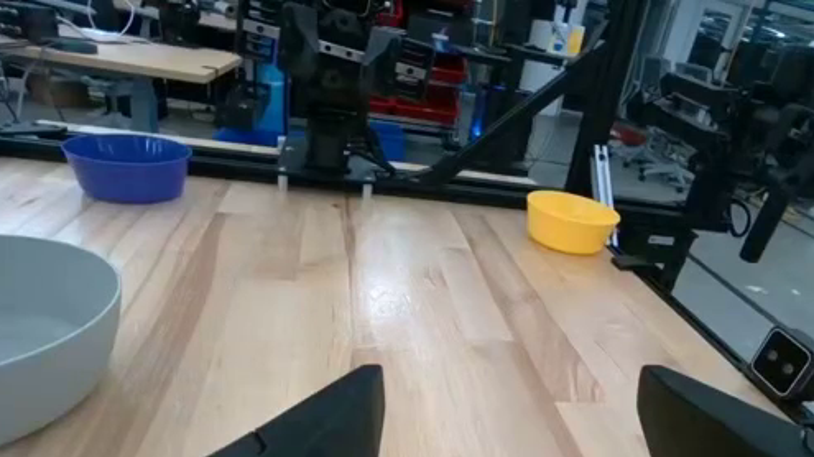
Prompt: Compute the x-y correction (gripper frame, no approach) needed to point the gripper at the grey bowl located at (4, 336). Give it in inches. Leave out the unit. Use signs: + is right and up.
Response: -12.0, -3.1

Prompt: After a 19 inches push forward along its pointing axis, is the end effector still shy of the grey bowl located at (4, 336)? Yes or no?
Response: no

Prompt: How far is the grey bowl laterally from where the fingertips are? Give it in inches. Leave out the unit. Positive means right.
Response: -12.0

